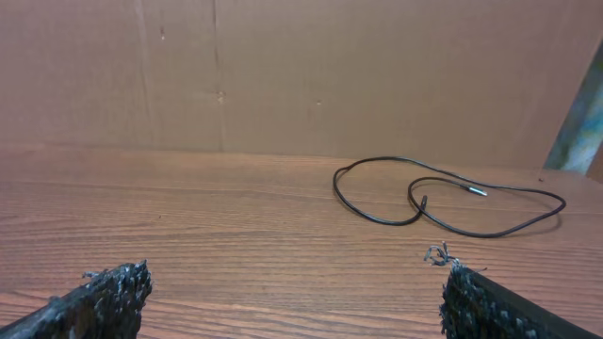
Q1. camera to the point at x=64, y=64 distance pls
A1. About 22.8 inches.

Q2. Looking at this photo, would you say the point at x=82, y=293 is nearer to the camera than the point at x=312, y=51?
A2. Yep.

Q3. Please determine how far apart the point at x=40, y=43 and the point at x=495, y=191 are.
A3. About 34.2 inches.

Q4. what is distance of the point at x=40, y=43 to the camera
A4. About 22.2 inches.

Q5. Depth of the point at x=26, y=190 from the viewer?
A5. About 18.6 inches.

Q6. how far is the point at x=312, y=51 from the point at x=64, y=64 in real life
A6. About 18.6 inches.

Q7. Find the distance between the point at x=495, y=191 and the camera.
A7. About 20.8 inches.

